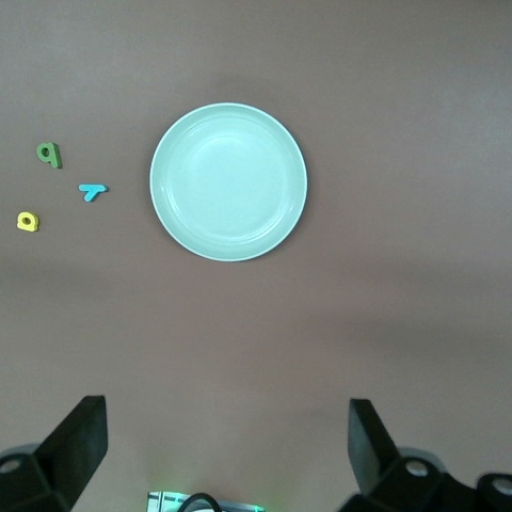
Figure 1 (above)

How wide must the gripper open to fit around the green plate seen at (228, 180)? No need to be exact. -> approx. 201 millimeters
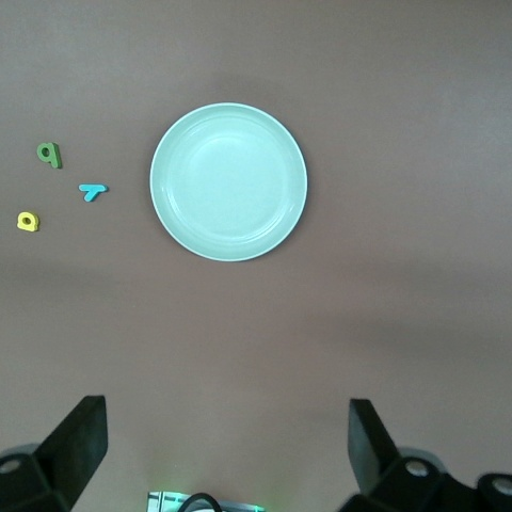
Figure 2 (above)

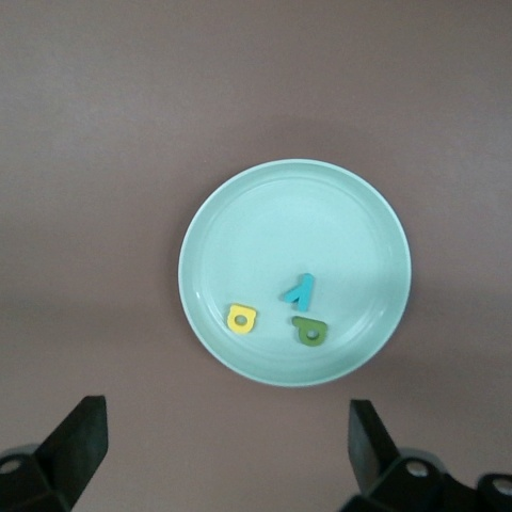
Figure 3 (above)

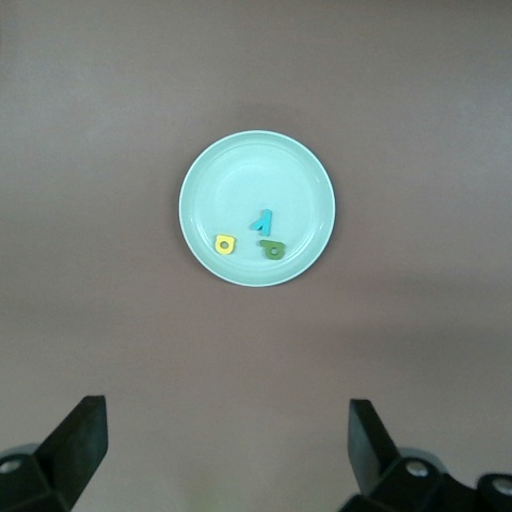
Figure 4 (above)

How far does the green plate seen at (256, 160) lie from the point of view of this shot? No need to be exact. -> approx. 532 millimeters
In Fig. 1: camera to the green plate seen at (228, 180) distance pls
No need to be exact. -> approx. 541 millimeters
